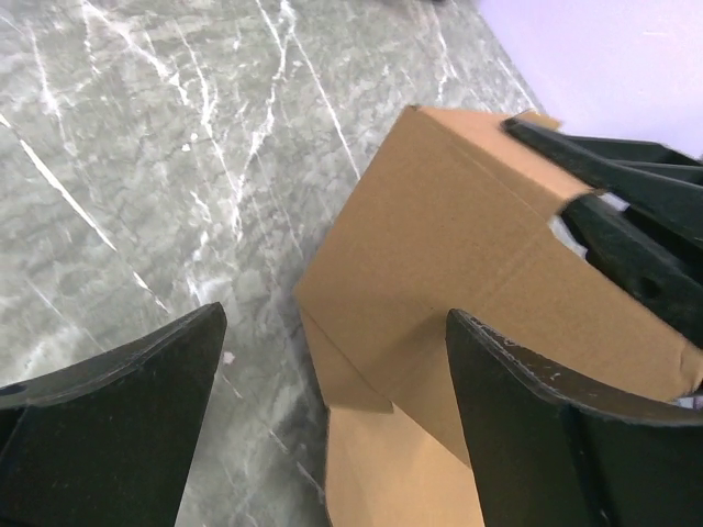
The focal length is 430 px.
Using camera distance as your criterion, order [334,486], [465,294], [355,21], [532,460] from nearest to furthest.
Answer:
1. [532,460]
2. [465,294]
3. [334,486]
4. [355,21]

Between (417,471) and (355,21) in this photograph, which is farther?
(355,21)

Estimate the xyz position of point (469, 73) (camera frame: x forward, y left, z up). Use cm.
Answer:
(50.3, -14.1, 22.8)

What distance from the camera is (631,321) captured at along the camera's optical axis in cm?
12.4

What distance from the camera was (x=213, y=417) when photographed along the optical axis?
20.3 cm

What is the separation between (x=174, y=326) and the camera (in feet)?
0.39

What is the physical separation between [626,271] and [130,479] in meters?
0.16

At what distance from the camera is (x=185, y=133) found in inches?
9.73

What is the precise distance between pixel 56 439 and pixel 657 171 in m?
0.20

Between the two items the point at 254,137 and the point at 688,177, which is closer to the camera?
the point at 688,177

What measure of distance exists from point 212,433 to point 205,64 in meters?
0.22

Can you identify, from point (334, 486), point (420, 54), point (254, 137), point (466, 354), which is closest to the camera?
point (466, 354)

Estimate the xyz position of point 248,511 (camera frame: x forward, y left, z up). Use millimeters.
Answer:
(198, 47, -114)

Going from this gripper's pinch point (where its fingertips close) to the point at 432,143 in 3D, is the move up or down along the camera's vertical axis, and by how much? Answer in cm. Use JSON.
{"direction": "up", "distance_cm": 5.9}

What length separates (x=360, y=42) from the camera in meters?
0.39

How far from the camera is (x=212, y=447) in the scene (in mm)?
198

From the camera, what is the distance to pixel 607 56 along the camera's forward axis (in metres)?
0.57

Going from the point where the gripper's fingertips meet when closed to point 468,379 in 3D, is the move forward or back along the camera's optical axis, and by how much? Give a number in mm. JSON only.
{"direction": "back", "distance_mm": 29}

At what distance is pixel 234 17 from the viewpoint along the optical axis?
30.4 cm

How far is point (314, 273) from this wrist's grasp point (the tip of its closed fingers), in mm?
50

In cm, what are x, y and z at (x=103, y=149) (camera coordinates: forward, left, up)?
(21.6, 12.5, 5.9)

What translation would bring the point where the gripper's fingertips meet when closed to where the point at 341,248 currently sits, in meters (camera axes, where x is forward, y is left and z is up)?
(0.033, -0.002, 0.025)

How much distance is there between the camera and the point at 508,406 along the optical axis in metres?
0.09

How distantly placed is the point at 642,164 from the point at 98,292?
0.23 meters

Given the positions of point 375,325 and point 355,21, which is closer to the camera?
point 375,325

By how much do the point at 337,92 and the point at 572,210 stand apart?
9.30 inches

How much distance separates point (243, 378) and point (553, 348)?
0.15 meters
